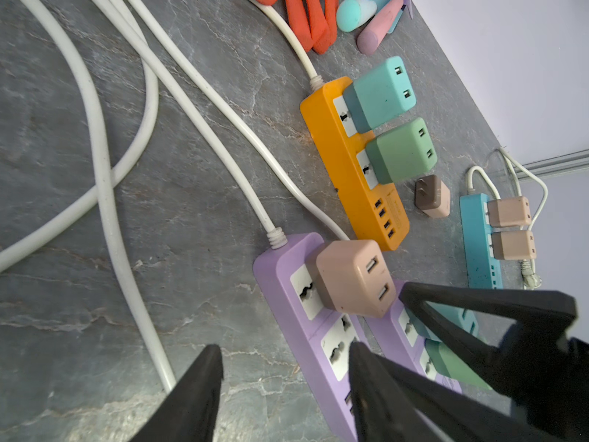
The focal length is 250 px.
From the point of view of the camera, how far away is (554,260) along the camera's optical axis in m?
0.650

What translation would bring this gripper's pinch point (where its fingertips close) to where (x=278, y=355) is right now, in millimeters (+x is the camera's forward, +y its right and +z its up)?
(95, -6, -46)

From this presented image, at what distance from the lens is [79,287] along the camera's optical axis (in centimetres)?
12.2

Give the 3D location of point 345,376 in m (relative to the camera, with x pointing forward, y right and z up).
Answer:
(0.187, 0.037, -0.107)

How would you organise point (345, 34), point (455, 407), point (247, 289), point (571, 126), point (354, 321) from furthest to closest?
point (571, 126) → point (345, 34) → point (354, 321) → point (247, 289) → point (455, 407)

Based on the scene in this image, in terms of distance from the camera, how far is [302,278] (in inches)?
6.84

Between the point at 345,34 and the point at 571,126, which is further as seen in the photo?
the point at 571,126

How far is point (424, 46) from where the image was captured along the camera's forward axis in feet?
1.446

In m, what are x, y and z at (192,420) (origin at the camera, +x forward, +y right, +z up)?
(0.066, -0.028, -0.050)

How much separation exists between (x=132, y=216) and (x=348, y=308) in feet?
0.467

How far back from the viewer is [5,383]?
0.103 metres

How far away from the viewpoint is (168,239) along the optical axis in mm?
151

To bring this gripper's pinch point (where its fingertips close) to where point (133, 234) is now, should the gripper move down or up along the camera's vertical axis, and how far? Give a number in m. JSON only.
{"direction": "up", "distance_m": 0.042}

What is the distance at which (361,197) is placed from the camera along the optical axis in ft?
0.774

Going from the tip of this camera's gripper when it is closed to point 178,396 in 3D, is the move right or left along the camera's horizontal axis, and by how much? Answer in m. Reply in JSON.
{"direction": "left", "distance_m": 0.025}

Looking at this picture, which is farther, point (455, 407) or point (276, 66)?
point (276, 66)

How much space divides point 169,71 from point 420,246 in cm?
33.5

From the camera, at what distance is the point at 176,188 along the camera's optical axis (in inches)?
6.19

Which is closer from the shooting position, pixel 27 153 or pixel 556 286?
pixel 27 153

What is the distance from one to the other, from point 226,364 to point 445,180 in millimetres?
414

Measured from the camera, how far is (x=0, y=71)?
11.2cm

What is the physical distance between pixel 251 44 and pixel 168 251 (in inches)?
6.90

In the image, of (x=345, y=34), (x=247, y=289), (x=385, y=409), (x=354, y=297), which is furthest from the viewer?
(x=345, y=34)

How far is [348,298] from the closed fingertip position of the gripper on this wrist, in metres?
0.074

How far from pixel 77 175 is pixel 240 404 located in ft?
0.545

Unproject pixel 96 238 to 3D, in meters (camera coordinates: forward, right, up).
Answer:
(0.129, -0.108, -0.009)

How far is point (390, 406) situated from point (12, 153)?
0.185 metres
